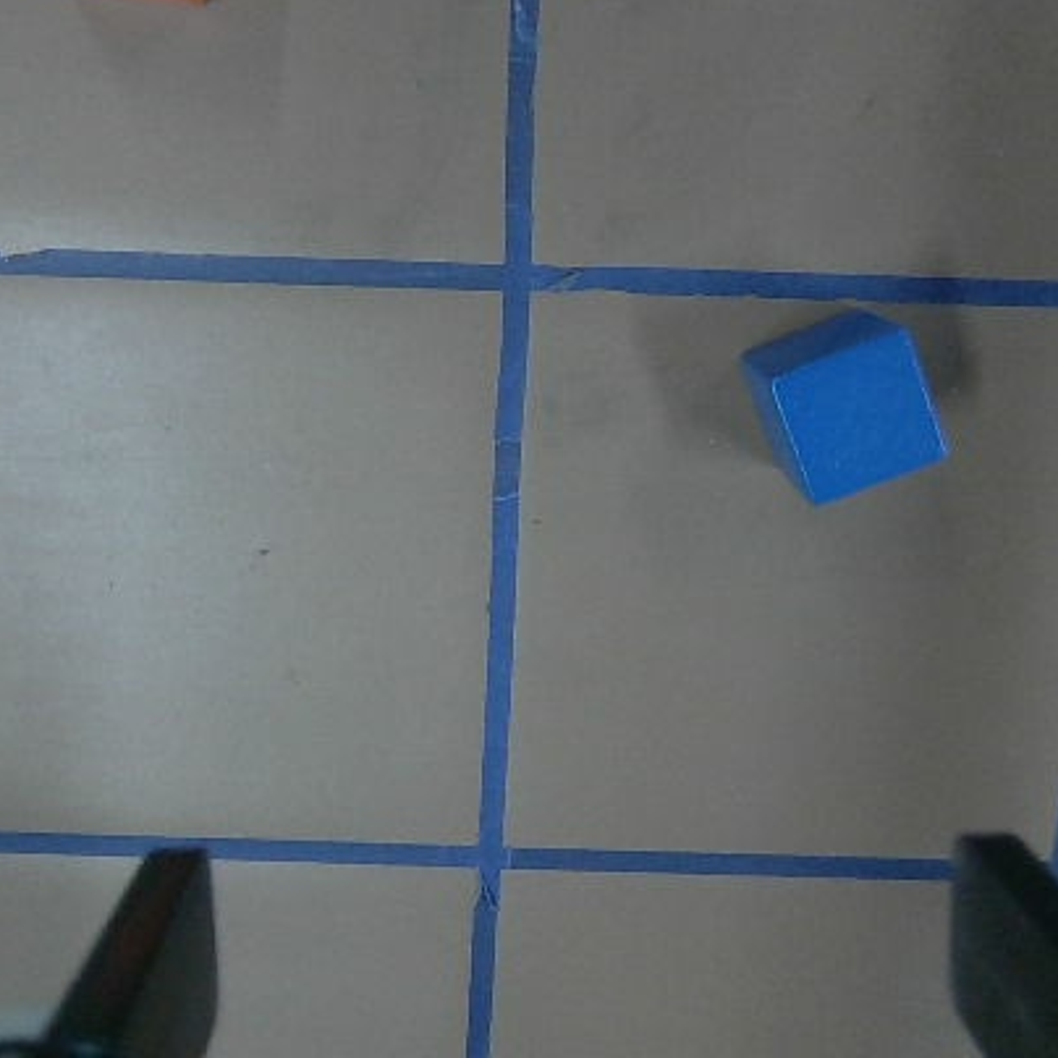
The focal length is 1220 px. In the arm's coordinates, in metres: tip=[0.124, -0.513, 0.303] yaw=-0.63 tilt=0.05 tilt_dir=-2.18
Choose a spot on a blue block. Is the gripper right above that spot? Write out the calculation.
Blue block: pixel (841, 396)
Where the gripper would land: (516, 452)
Error right in the image ≈ 0.109 m
Error up in the image ≈ 0.026 m
Image right, in the arm's axes = (cos(yaw), sin(yaw)) = (cos(-0.63), sin(-0.63)) = (0.808, -0.589)
Image up, in the arm's axes = (-sin(yaw), cos(yaw)) = (0.589, 0.808)
Move = error right × image right + error up × image up = 0.109 × (0.808, -0.589) + 0.026 × (0.589, 0.808) = (0.103, -0.043) m
Goal = tip + move = (0.124, -0.513) + (0.103, -0.043) = (0.227, -0.556) m
Distance to move = √(0.103² + (-0.043)²) = 0.112 m
Lined up (within 0.02 m)? 0.112 ≥ 0.02, so no
